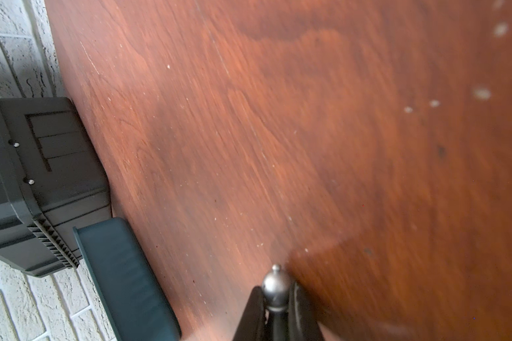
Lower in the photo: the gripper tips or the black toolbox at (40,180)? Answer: The gripper tips.
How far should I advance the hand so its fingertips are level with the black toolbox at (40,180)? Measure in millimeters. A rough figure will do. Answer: About 228 millimeters.
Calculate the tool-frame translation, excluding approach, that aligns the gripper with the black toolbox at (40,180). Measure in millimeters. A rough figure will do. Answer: Left 362 millimeters / down 69 millimeters.
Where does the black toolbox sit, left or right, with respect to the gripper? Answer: Left.
